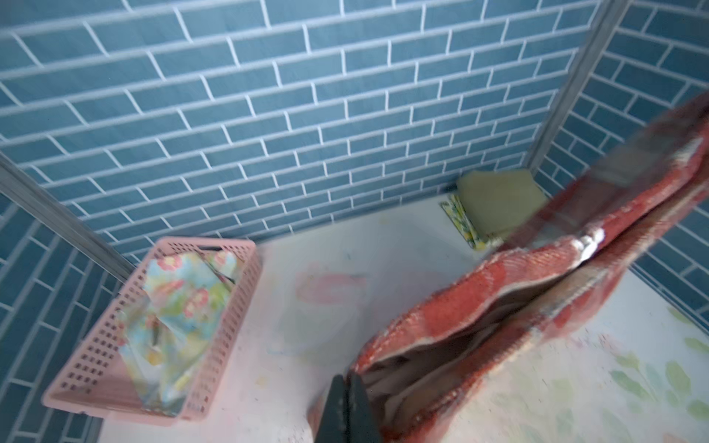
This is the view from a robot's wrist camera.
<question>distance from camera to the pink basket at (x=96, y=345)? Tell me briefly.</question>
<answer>Around 479 millimeters.</answer>
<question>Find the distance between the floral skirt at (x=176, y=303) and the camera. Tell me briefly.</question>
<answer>Somewhere near 511 millimeters.</answer>
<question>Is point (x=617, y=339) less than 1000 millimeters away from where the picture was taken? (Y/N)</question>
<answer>Y</answer>
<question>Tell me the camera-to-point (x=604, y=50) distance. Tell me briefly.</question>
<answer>I'd say 539 millimeters.</answer>
